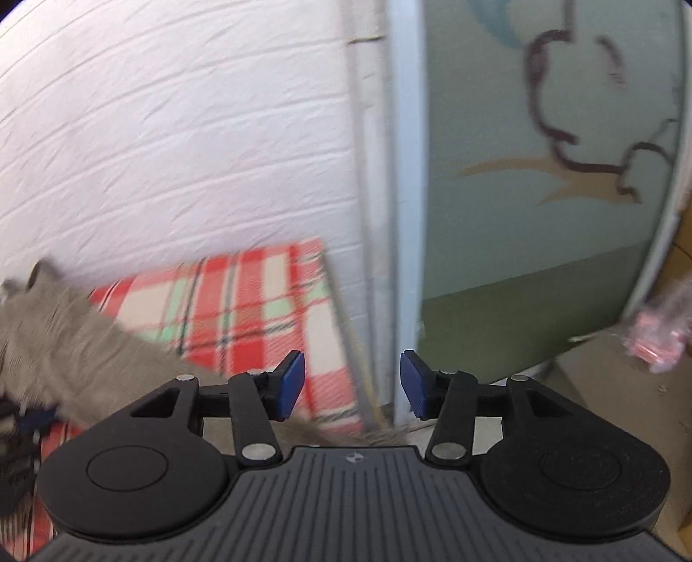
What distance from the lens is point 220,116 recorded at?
1.060 ft

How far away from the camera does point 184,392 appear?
79 millimetres

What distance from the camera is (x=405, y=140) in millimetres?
360

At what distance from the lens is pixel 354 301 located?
0.535 meters

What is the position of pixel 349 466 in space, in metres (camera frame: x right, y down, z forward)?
(-0.001, 0.033, 0.054)

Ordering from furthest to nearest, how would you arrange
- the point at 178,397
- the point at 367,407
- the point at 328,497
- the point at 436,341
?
1. the point at 436,341
2. the point at 367,407
3. the point at 178,397
4. the point at 328,497

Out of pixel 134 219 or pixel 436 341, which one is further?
pixel 436 341

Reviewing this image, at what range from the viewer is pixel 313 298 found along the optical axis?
302 mm

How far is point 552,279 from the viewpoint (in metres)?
0.603

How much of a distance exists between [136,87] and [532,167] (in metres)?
0.581

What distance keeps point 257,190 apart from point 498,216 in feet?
1.225

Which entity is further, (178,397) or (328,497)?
(178,397)

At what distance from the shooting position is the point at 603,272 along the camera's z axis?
641mm

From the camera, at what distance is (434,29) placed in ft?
0.970

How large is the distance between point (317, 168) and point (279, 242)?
0.119 metres

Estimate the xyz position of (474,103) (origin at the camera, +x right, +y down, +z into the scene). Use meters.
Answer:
(0.162, -0.255, 0.365)

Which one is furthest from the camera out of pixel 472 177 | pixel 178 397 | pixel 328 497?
pixel 472 177

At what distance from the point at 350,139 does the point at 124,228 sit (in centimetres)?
34.4

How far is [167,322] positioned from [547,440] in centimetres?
34.4

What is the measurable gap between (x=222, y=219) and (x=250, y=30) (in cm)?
25.3

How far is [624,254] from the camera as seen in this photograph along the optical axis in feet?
2.051

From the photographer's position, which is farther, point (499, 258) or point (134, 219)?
point (499, 258)

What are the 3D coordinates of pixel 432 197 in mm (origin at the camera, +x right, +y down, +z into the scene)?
(111, -133, 442)
